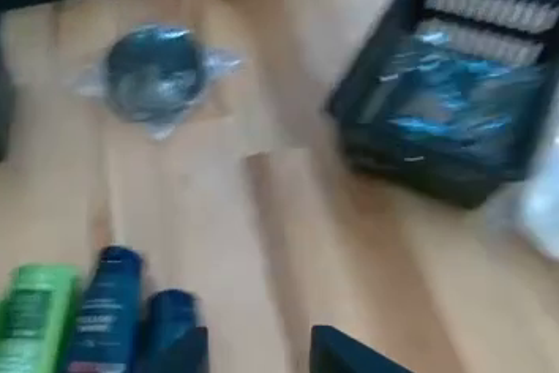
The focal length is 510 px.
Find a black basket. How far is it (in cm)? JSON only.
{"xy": [512, 26], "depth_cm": 33.4}
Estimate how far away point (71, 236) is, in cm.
32.0
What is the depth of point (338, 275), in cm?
29.0
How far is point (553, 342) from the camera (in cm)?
26.0
